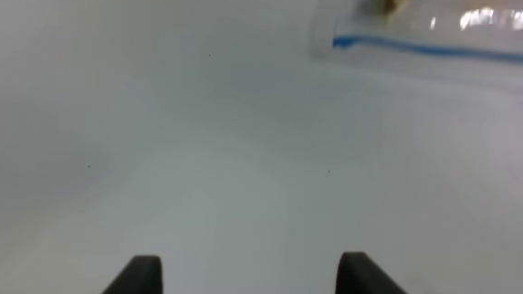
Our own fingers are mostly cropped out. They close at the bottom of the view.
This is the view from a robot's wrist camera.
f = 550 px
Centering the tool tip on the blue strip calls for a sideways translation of 9.0 centimeters to the right.
